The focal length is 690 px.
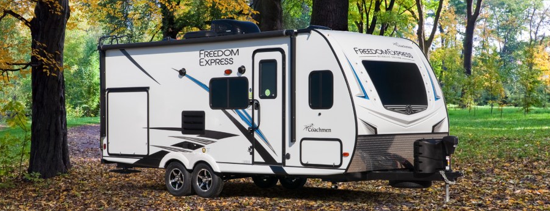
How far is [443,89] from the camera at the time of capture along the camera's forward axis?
38.2 meters

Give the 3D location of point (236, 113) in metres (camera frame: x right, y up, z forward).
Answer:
(-0.57, -0.12, 10.24)

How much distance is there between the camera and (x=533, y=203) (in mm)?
9625

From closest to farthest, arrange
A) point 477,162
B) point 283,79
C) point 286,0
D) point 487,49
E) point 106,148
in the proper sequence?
point 283,79 → point 106,148 → point 477,162 → point 286,0 → point 487,49

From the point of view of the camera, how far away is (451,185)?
38.5 feet

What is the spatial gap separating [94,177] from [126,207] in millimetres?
4588

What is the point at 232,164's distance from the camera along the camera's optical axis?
10.3m

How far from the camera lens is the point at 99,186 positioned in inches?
505

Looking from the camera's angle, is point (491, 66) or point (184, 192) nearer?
point (184, 192)

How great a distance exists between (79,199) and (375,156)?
16.4ft

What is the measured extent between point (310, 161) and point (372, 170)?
0.85 meters

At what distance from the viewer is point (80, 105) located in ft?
165

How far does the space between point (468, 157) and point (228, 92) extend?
7.79 meters

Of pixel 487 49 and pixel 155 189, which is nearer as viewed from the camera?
pixel 155 189

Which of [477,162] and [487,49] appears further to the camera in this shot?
[487,49]

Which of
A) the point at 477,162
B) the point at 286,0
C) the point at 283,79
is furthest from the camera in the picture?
the point at 286,0

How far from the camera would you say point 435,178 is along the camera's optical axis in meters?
9.16

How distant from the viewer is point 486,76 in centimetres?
3462

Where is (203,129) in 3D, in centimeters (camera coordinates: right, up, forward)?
(-109, -37, 1061)

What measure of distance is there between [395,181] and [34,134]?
8101 mm

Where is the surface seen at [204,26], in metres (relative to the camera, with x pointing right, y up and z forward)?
(-2.62, 2.96, 25.88)

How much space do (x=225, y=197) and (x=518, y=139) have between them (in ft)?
38.8

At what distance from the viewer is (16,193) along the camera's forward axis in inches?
497
